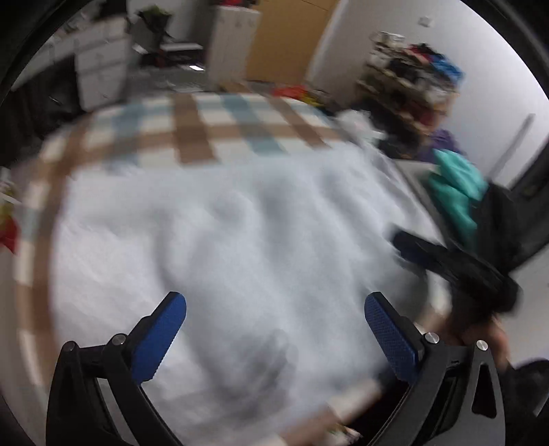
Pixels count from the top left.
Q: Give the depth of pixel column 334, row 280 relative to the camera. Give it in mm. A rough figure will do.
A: 217 millimetres
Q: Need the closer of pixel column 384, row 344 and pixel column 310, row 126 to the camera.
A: pixel column 384, row 344
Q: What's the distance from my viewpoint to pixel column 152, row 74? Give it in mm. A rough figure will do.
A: 686 millimetres
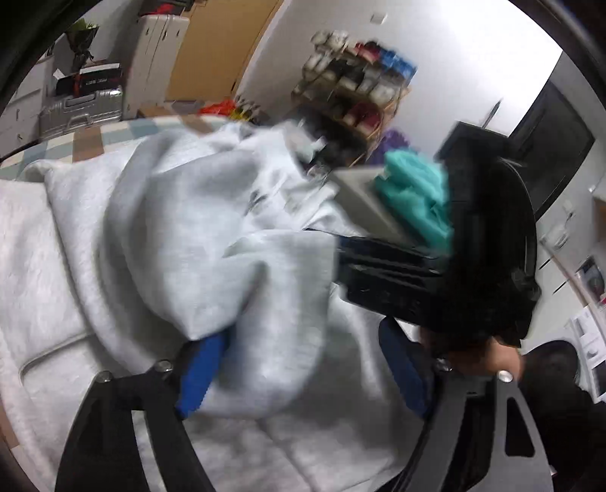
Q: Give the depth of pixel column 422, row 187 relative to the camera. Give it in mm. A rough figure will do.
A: 321 millimetres
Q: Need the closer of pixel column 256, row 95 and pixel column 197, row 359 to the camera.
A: pixel column 197, row 359
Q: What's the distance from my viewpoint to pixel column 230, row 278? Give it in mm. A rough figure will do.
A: 102 millimetres
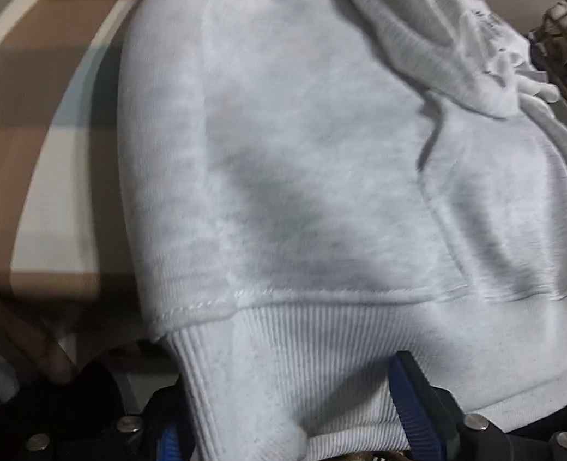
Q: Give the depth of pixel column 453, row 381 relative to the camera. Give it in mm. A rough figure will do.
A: 107 millimetres
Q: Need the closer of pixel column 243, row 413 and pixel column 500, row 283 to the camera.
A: pixel column 243, row 413
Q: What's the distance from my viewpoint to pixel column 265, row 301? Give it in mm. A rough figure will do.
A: 102 millimetres
